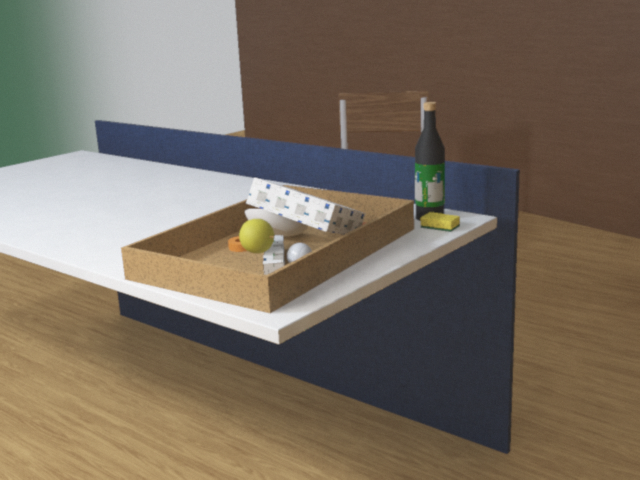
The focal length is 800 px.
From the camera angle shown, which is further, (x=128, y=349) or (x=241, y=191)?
(x=128, y=349)

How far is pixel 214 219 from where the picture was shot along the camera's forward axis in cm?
195.2

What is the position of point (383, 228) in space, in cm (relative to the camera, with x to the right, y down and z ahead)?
(14.9, -2.7, 186.1)

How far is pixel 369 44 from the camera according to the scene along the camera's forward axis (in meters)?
5.45

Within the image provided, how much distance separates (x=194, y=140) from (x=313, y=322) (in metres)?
1.50

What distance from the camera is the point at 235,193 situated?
2.42m

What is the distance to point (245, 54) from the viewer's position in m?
6.66

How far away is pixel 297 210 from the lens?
173.6 cm

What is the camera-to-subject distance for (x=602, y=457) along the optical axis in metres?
2.32

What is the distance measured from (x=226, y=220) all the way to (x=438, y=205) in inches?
21.34

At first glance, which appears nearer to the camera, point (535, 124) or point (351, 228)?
point (351, 228)

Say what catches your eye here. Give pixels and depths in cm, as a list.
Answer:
- bottle [429, 167]: 200.6 cm
- bowl [278, 222]: 188.0 cm

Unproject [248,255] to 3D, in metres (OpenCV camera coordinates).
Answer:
(-0.167, 0.036, 1.853)

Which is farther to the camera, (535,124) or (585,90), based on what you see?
(535,124)

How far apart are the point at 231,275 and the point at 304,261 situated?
0.15m

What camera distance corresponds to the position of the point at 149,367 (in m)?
3.00

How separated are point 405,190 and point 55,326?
6.004ft

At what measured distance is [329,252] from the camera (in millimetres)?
1677
